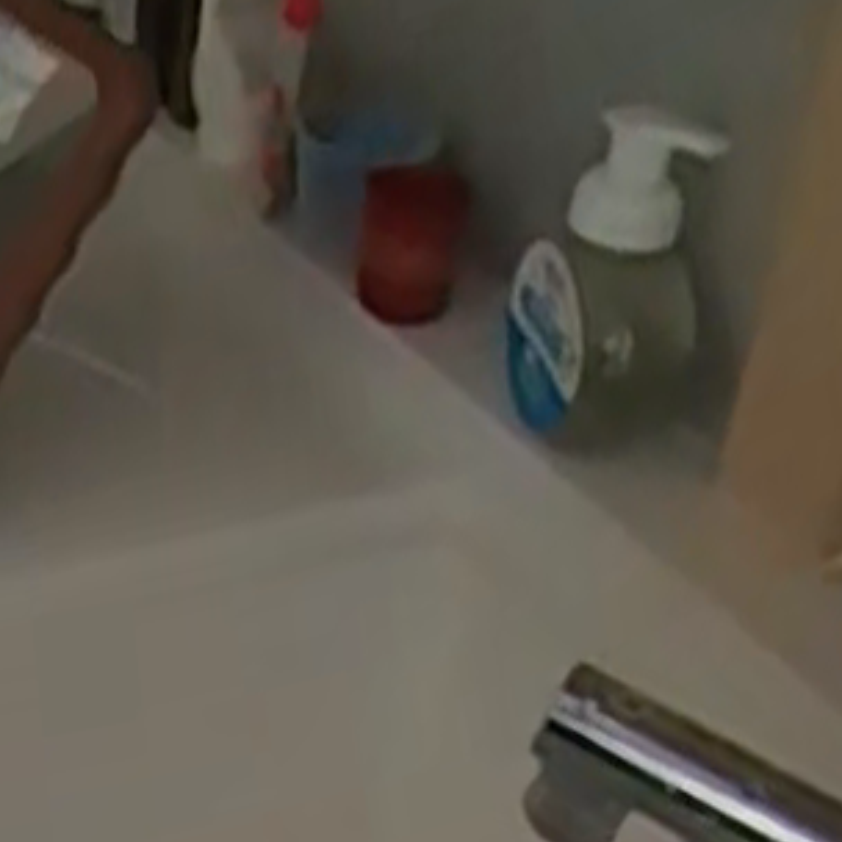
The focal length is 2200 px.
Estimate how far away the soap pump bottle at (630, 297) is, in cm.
86.2
